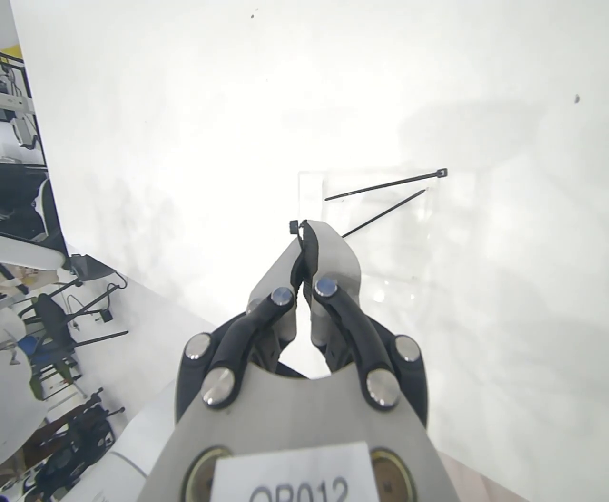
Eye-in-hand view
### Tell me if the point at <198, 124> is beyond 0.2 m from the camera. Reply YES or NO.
YES

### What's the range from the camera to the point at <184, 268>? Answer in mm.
around 326 mm

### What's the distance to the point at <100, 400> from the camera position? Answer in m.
around 3.39 m

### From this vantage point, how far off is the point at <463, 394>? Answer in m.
around 0.18 m

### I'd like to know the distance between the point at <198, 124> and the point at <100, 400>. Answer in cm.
around 528 cm

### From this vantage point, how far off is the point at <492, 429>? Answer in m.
around 0.17 m

